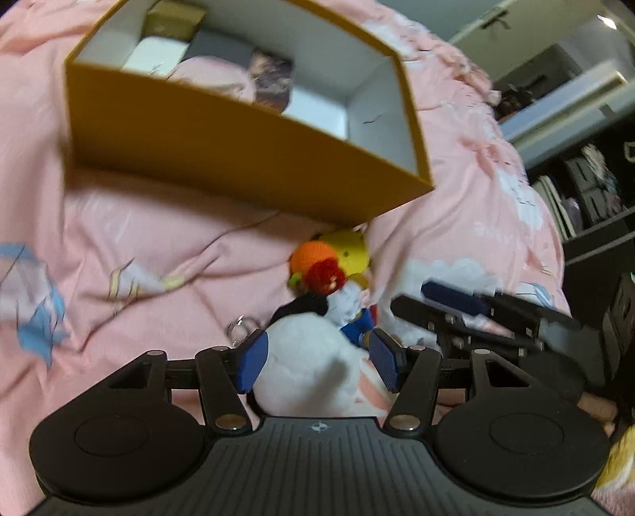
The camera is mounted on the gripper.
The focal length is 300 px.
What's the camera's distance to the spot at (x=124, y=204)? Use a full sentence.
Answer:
The photo places the spot at (x=124, y=204) at a depth of 18 centimeters.
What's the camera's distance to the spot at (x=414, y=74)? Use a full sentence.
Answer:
The photo places the spot at (x=414, y=74) at a depth of 59 centimeters.
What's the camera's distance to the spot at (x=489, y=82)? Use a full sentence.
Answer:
The photo places the spot at (x=489, y=82) at a depth of 104 centimeters.
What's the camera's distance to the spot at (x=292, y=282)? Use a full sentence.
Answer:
The photo places the spot at (x=292, y=282) at a depth of 25 centimeters.
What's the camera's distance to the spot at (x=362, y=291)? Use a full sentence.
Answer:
The photo places the spot at (x=362, y=291) at a depth of 25 centimeters.
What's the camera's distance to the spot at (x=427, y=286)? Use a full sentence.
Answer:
The photo places the spot at (x=427, y=286) at a depth of 24 centimeters.
